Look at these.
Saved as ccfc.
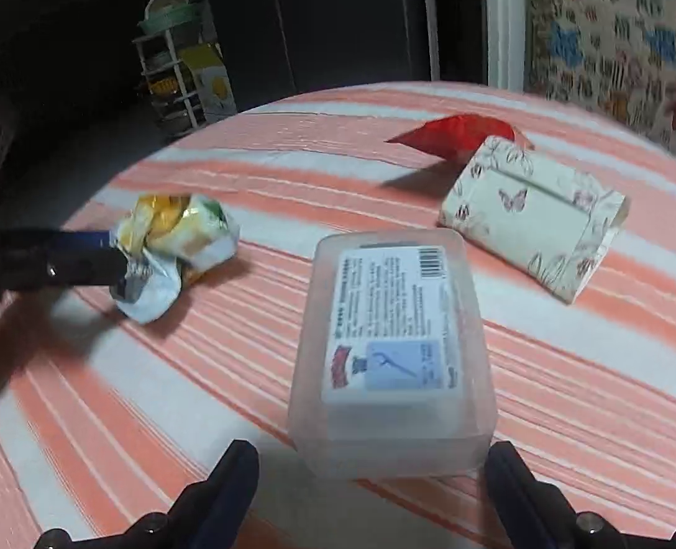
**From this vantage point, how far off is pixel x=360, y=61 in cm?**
75.3

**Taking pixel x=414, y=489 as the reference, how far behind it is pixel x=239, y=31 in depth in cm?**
89.9

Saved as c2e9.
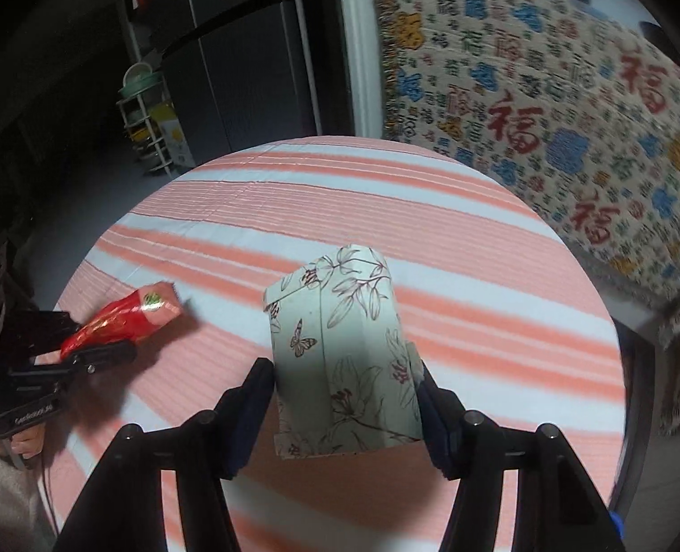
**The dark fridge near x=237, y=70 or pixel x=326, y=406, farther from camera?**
dark fridge near x=237, y=70

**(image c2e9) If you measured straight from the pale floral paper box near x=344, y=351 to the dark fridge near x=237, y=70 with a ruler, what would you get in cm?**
89.1

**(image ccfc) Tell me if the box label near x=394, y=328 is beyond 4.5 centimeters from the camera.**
Yes

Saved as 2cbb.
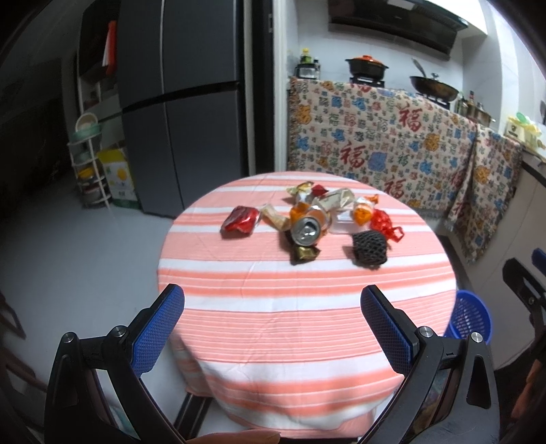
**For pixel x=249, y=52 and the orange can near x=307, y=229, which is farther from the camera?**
pixel x=249, y=52

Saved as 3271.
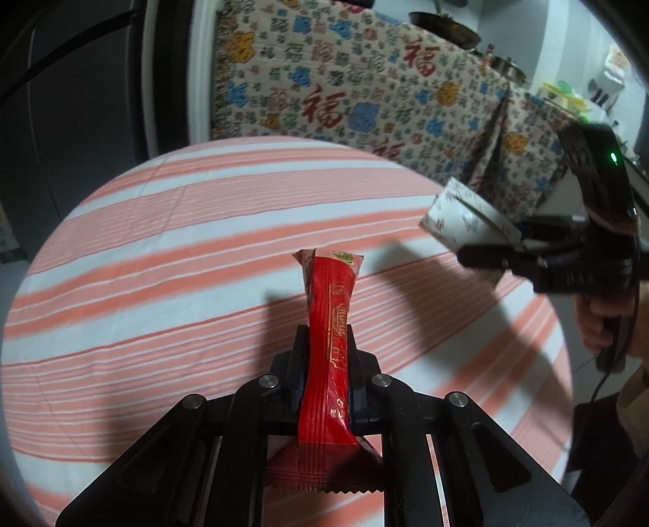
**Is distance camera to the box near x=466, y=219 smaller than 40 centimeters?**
Yes

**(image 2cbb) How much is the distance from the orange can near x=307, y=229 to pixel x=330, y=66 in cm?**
159.5

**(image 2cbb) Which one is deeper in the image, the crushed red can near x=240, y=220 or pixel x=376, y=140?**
pixel x=376, y=140

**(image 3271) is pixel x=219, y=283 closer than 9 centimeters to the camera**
No

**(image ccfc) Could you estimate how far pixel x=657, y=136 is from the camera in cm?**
39.5

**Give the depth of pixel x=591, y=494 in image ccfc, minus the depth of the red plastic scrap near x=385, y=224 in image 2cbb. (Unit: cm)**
-30.7

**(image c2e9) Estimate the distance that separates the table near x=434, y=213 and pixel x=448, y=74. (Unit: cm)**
38.3

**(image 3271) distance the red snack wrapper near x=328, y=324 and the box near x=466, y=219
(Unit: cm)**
14.3

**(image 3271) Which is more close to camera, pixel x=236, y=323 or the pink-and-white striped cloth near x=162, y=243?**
pixel x=236, y=323

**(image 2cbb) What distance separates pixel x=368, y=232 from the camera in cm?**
36.6

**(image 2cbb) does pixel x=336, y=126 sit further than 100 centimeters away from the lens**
No

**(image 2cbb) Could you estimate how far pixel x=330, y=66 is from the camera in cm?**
125.4

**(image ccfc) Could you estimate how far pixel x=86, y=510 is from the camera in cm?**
12.3

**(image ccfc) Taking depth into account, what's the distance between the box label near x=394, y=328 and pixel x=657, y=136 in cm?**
60.1

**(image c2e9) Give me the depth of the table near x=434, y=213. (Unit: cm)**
24.5

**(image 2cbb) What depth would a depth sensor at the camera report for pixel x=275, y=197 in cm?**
55.3

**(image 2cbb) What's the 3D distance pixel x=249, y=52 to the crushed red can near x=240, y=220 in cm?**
86.6

